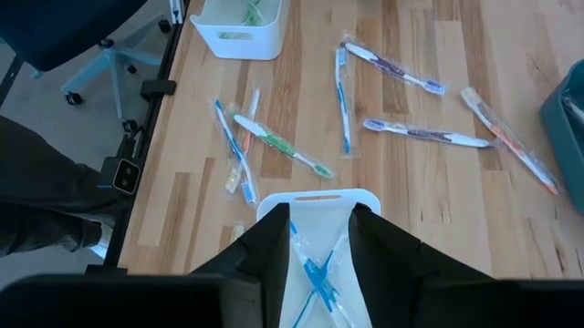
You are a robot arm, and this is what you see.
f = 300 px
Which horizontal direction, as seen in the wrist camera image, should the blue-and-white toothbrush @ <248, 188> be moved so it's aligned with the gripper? Right
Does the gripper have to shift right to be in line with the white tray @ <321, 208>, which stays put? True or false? True
